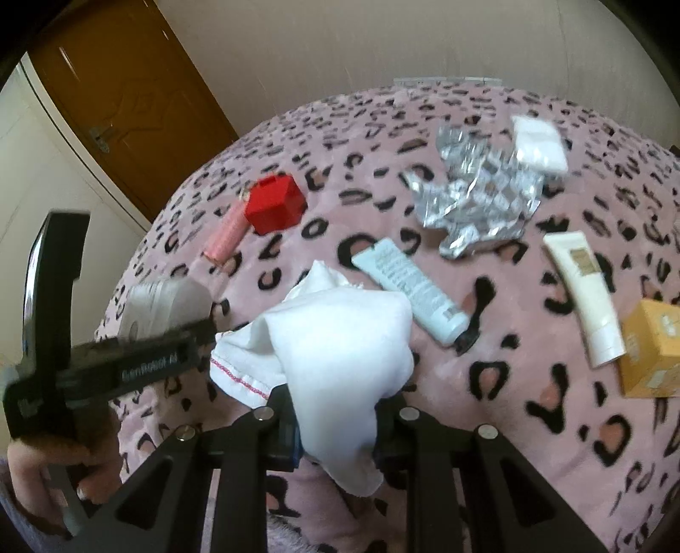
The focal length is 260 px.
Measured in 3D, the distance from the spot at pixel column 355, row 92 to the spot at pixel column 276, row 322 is 67.0cm.
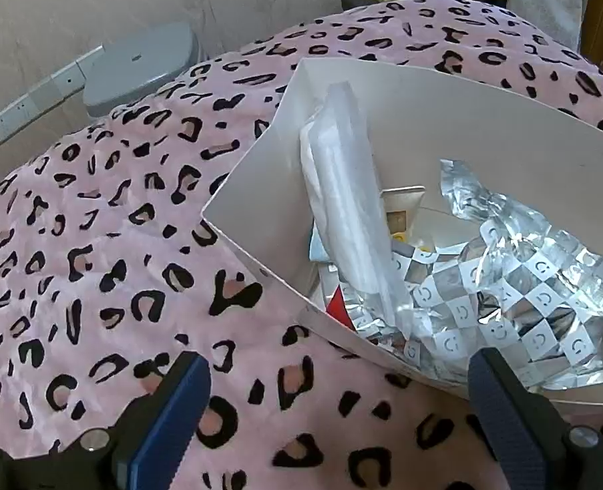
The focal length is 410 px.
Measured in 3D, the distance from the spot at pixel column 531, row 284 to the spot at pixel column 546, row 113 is 7.8cm.
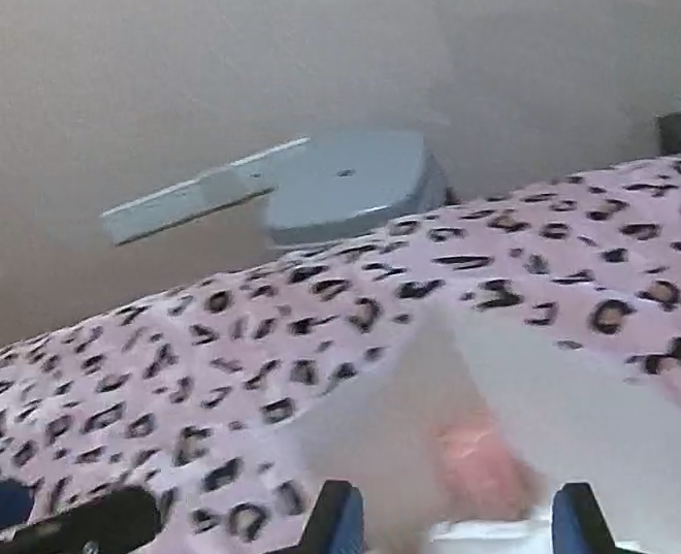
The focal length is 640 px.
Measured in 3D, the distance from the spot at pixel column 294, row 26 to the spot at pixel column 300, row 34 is 2.1cm.
